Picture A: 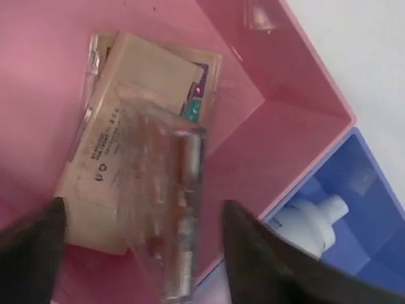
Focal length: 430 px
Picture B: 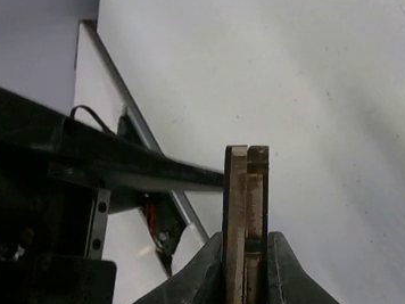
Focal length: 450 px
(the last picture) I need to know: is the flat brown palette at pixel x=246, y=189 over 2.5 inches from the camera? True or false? true
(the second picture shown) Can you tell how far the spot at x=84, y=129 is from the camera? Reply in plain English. Relative to the camera, the spot at x=84, y=129 sits at a depth of 7.9 inches.
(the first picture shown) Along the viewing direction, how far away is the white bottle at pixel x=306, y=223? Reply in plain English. The depth at the white bottle at pixel x=306, y=223 is 10.0 inches.
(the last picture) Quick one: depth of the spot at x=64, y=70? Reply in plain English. The depth of the spot at x=64, y=70 is 31.5 inches.
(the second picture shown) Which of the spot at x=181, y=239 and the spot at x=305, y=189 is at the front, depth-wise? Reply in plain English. Weighing the spot at x=181, y=239 against the spot at x=305, y=189 for camera distance, the nearer is the spot at x=305, y=189.
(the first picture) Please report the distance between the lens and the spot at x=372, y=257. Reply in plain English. The spot at x=372, y=257 sits 13.1 inches from the camera.
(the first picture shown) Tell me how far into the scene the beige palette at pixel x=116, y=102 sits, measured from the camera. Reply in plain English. The range from the camera to the beige palette at pixel x=116, y=102 is 7.8 inches.
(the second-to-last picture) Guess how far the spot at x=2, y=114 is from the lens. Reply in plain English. As far as I can tell, the spot at x=2, y=114 is 7.8 inches from the camera.
